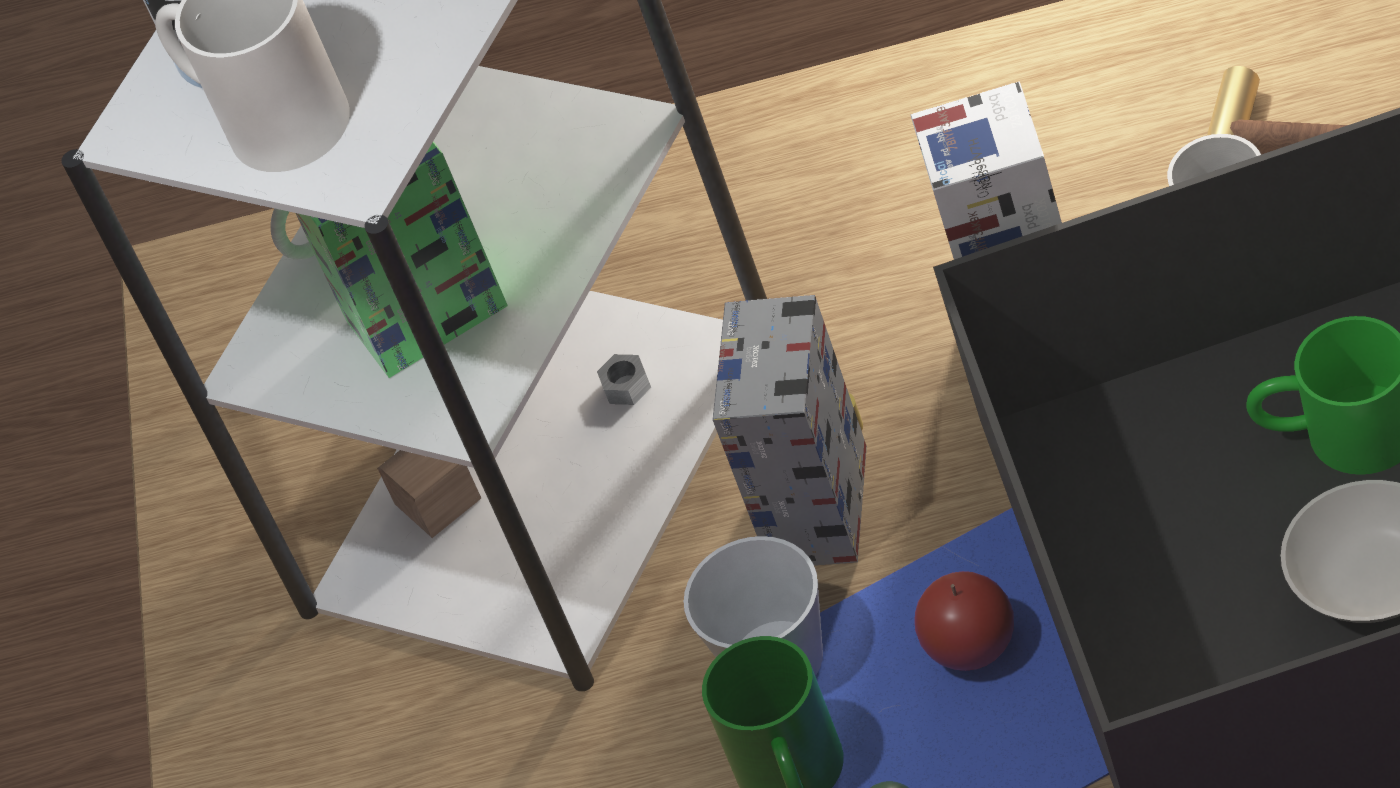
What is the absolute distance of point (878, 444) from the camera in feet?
10.233

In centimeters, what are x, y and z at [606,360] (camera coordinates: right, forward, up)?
(-6.7, 321.7, 2.4)

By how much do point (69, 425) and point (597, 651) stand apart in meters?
1.516

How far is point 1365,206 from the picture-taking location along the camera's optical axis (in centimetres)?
302.8

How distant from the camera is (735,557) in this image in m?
2.997

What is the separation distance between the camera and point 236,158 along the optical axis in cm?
274.3

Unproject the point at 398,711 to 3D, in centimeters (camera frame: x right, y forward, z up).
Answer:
(-20.7, 307.4, -21.8)

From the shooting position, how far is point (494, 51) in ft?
15.243

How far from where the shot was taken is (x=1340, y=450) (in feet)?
9.800

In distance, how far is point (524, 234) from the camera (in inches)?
117.29

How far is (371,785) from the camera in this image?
119.72 inches

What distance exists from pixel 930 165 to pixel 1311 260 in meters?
0.278

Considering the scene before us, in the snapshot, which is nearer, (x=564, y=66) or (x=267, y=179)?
(x=267, y=179)

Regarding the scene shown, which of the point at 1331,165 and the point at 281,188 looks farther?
the point at 1331,165

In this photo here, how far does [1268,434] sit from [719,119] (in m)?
0.533

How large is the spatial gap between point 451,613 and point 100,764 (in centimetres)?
116.6

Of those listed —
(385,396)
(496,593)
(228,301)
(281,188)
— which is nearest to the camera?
(281,188)
